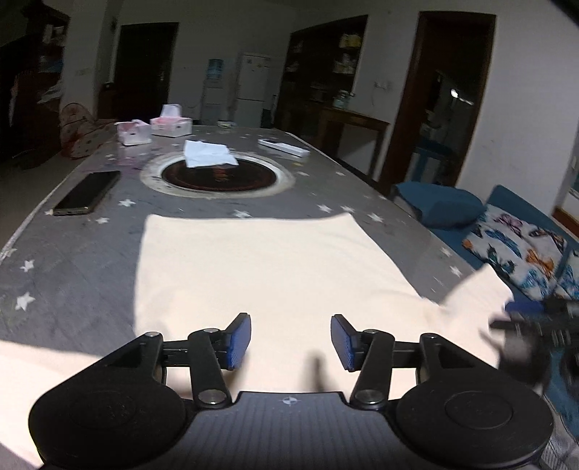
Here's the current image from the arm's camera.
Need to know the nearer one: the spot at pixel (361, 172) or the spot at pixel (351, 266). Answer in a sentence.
The spot at pixel (351, 266) is the nearer one.
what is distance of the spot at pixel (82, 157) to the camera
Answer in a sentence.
I'd say 2.38 m.
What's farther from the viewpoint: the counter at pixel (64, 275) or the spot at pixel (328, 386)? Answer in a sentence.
It would be the counter at pixel (64, 275).
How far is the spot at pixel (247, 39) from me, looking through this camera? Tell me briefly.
Looks like 3.57 m.
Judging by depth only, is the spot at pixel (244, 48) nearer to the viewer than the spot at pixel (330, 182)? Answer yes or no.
no
